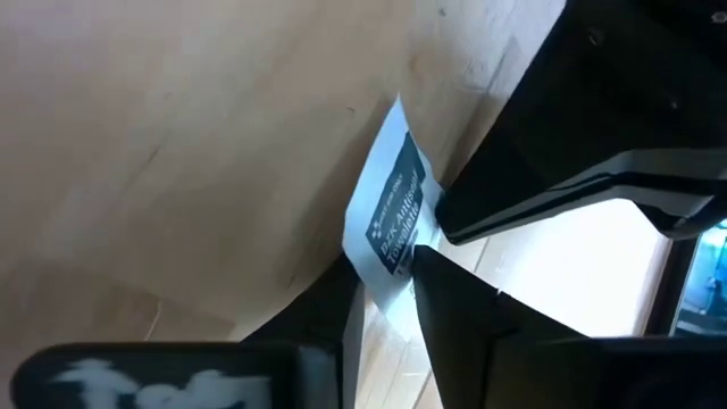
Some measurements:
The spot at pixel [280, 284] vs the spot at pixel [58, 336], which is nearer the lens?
The spot at pixel [58, 336].
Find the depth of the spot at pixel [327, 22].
0.090 metres.
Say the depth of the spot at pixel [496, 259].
0.163 metres.
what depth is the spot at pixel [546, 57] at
0.104 metres.
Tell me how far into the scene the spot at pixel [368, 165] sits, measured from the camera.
0.101 metres.
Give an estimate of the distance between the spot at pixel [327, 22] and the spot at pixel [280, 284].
0.066 metres.
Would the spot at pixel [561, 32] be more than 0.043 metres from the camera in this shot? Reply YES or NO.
YES.
